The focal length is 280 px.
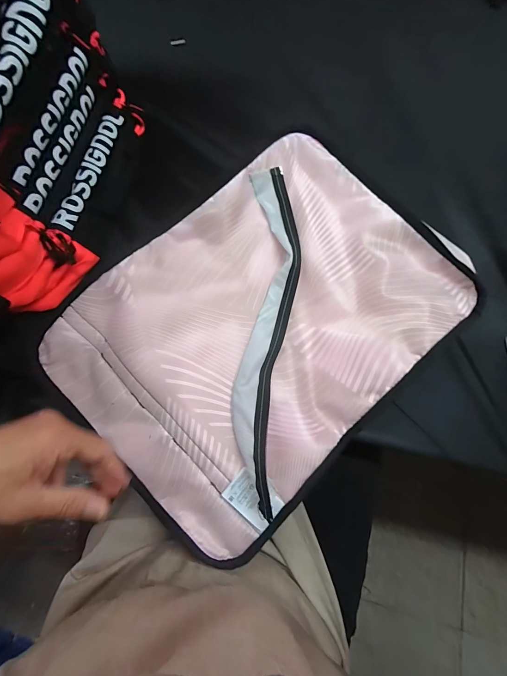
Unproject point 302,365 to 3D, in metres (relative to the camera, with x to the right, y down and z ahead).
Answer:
(0.068, 0.037, 0.384)

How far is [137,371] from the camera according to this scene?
1.113 feet

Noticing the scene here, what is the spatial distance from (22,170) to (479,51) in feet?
2.93

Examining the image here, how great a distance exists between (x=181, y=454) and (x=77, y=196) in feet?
1.36

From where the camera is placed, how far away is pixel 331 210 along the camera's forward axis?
40.4 centimetres

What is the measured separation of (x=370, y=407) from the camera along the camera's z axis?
0.36 meters

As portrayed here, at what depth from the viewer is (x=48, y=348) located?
0.35 meters

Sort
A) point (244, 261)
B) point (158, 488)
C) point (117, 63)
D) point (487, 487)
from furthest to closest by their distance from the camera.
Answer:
point (487, 487) > point (117, 63) > point (244, 261) > point (158, 488)

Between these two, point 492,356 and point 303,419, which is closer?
point 303,419

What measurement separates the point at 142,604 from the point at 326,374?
295 mm

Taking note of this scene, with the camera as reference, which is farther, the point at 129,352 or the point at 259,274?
the point at 259,274

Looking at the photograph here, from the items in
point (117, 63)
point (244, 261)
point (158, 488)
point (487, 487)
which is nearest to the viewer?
point (158, 488)

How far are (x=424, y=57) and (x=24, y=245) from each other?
847 mm

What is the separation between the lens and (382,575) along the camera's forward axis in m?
0.95

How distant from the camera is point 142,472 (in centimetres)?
34.0

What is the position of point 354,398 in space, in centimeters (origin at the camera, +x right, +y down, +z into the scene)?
(12.9, 7.6, 35.8)

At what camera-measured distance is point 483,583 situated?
0.93 m

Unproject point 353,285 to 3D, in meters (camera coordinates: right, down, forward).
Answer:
(0.138, -0.073, 0.390)

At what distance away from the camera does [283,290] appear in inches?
15.36

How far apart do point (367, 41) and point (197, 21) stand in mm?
394

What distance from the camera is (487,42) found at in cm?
60.1

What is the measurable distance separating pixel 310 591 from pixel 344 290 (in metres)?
0.40
